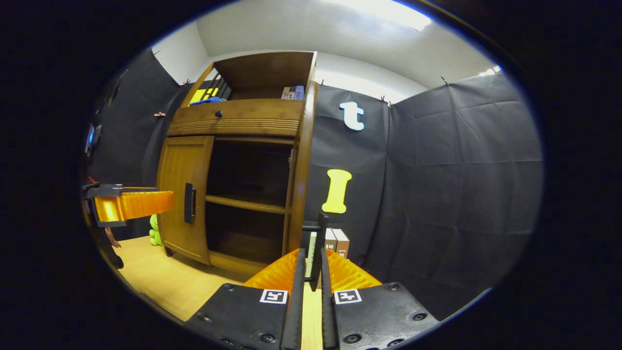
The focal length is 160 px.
### Any idea how far the spot at pixel column 441, row 220 is from the spot at pixel column 420, row 140? In centimeters, please. Don't use digits.
fifty centimetres

### What's the depth of the spot at pixel column 441, row 220 in this frame? In centimeters, please. Don't use digits.
fifty centimetres

### Which of the spot at pixel column 303, row 65 or the spot at pixel column 275, row 115 is the shorter distance from the camera?
the spot at pixel column 275, row 115

### Check if the spot at pixel column 198, row 170 is closer to camera than the spot at pixel column 420, row 140.
yes

### Work out which of the spot at pixel column 291, row 119 and the spot at pixel column 424, row 130 is closer to the camera.
the spot at pixel column 291, row 119

### What's the 3D distance the spot at pixel column 275, row 115 to the spot at pixel column 291, row 119? In centimeters, please. Don't use digits.
five centimetres

